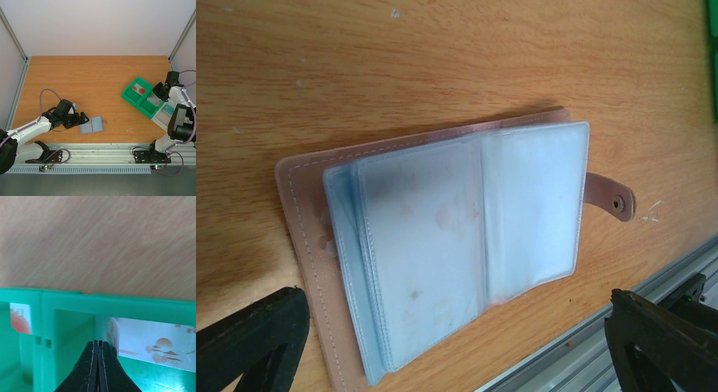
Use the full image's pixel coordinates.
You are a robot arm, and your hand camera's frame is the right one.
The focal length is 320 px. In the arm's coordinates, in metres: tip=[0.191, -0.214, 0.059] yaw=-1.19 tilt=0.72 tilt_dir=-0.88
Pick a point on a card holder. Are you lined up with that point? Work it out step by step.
Card holder: at (457, 237)
Going straight down, the gripper lands at: (393, 261)
Error right in the picture ≈ 0.031 m
Error up in the picture ≈ 0.003 m
Picture right, in the arm's axes = (cos(yaw), sin(yaw)) = (cos(-1.19), sin(-1.19)) = (0.372, -0.928)
Picture up, in the arm's axes = (-sin(yaw), cos(yaw)) = (0.928, 0.372)
Move = error right · picture right + error up · picture up = 0.031 · (0.372, -0.928) + 0.003 · (0.928, 0.372) = (0.014, -0.028) m
Target = tip + move = (0.191, -0.214) + (0.014, -0.028) = (0.205, -0.242) m
Length of the move = √(0.014² + (-0.028)²) = 0.031 m
Lined up (within 0.02 m)? 0.031 ≥ 0.02, so no
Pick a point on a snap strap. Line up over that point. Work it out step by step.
Snap strap: at (611, 197)
Going straight down, the gripper lands at: (393, 261)
Error right in the picture ≈ 0.132 m
Error up in the picture ≈ 0.009 m
Picture right, in the arm's axes = (cos(yaw), sin(yaw)) = (cos(-1.19), sin(-1.19)) = (0.372, -0.928)
Picture up, in the arm's axes = (-sin(yaw), cos(yaw)) = (0.928, 0.372)
Move = error right · picture right + error up · picture up = 0.132 · (0.372, -0.928) + 0.009 · (0.928, 0.372) = (0.057, -0.119) m
Target = tip + move = (0.191, -0.214) + (0.057, -0.119) = (0.248, -0.333) m
Length of the move = √(0.057² + (-0.119)²) = 0.132 m
Lined up already (within 0.02 m)? 0.132 ≥ 0.02, so no
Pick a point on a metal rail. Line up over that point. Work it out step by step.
Metal rail: at (653, 279)
Going straight down, the gripper lands at: (393, 261)
Error right in the picture ≈ 0.329 m
Error up in the picture ≈ -0.125 m
Picture right, in the arm's axes = (cos(yaw), sin(yaw)) = (cos(-1.19), sin(-1.19)) = (0.372, -0.928)
Picture up, in the arm's axes = (-sin(yaw), cos(yaw)) = (0.928, 0.372)
Move = error right · picture right + error up · picture up = 0.329 · (0.372, -0.928) + (-0.125) · (0.928, 0.372) = (0.006, -0.352) m
Target = tip + move = (0.191, -0.214) + (0.006, -0.352) = (0.197, -0.566) m
Length of the move = √(0.006² + (-0.352)²) = 0.352 m
Lined up already (within 0.02 m)? 0.352 ≥ 0.02, so no
